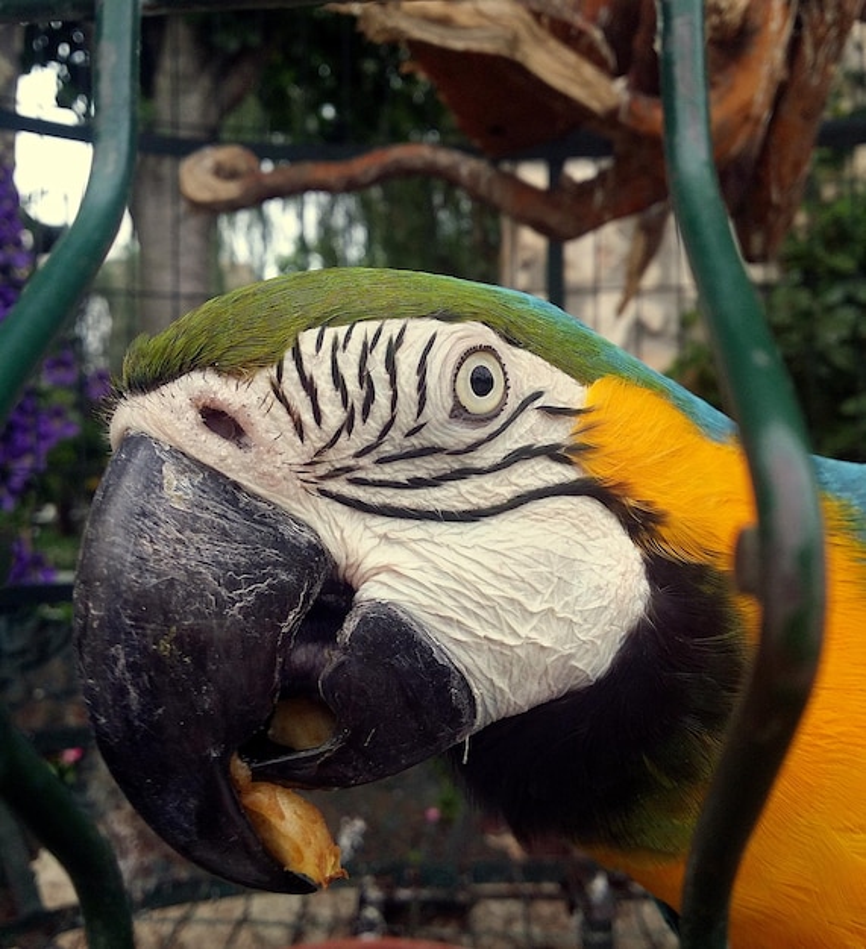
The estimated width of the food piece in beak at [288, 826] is 1.3 centimeters.
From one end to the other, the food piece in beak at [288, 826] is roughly 3.2 centimeters.
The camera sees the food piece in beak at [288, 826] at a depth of 23.9 centimeters.
